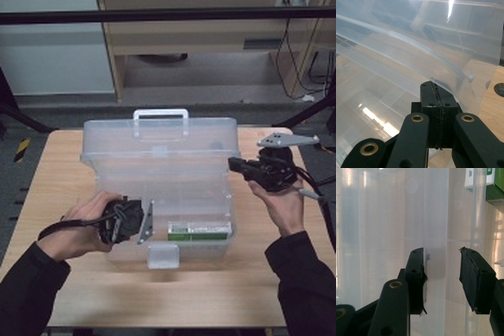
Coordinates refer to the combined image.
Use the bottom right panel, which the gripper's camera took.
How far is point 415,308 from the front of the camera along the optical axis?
79 millimetres

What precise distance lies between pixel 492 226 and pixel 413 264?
183 millimetres

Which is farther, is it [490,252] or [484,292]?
[490,252]

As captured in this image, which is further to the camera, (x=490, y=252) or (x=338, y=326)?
(x=490, y=252)

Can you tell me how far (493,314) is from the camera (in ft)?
0.234

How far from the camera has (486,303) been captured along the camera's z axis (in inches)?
3.02

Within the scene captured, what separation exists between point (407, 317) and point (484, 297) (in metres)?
0.044

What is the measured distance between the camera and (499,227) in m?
0.216

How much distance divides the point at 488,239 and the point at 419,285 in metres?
0.187

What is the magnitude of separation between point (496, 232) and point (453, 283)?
0.114 m

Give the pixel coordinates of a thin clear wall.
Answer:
(436, 220)

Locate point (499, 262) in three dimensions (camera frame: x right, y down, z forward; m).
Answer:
(0.118, 0.015, 0.220)

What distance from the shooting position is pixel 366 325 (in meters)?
0.062

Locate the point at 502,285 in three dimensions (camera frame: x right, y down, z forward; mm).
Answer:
(38, 15, 68)

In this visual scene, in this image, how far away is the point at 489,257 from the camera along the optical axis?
8.99 inches

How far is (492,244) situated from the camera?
225mm

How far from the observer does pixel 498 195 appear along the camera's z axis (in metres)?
0.161

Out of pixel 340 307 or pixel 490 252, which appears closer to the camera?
pixel 340 307
